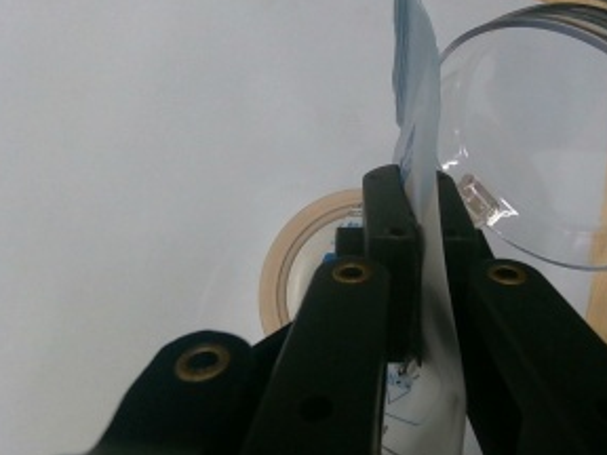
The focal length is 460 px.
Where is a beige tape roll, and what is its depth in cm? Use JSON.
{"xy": [302, 241], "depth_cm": 16.8}
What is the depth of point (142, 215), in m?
0.249
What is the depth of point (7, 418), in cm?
22.1
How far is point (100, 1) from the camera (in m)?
0.270
